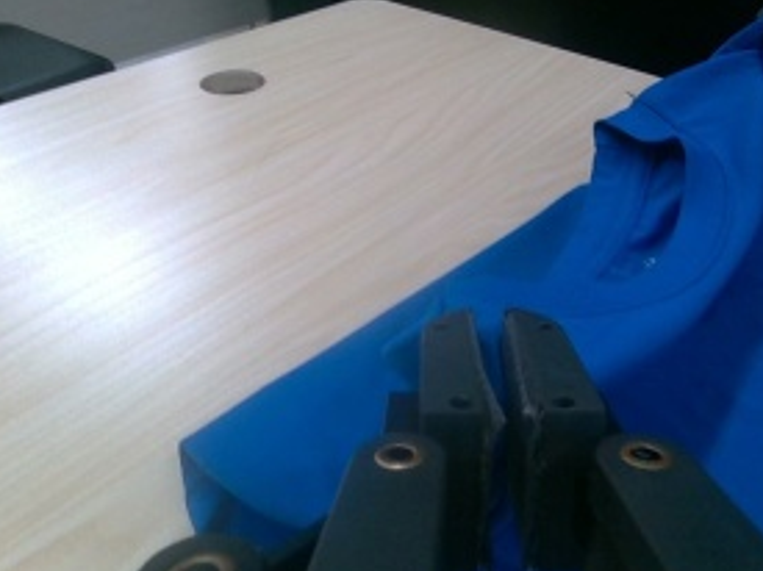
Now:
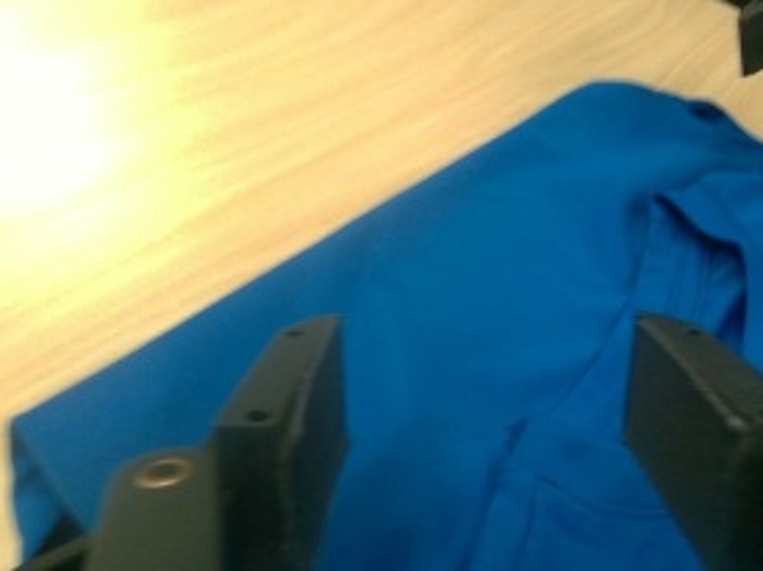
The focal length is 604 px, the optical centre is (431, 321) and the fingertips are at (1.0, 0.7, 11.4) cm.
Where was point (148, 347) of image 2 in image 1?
[277, 383]
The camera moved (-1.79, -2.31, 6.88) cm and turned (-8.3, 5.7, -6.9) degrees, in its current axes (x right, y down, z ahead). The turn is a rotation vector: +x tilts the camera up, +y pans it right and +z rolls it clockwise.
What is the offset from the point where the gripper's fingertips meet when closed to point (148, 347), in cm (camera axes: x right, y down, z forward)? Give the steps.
Match in image 1: (277, 383)
Lens distortion: small
With the camera's turn undone = (277, 383) rotated by (8.3, -5.7, 6.9) degrees = (210, 273)
Disparity in y = 273 - 347 = -74 px
Pixels from centre = 273 - 321 = -48 px
Depth = (focal length * move down - pixels from centre * move ahead) / disparity = (604 * (-2.31) - (-48) * 6.88) / (-74) = (-1395.24 - (-330.24)) / (-74) = -1065 / (-74) = 14.4 cm
Right of the camera = (x - centre x) * depth / focal length = (148 - 431) * 14.4 / 604 = -6.7 cm
Down from the camera = (y - centre y) * depth / focal length = (347 - 321) * 14.4 / 604 = 0.6 cm
Offset = (right, down, depth) - fingertips = (-6.7, 0.6, 14.4) - (1.0, 0.7, 11.4) = (-7.7, -0.1, 3.0) cm
Would closing now pinch that exact spot? no
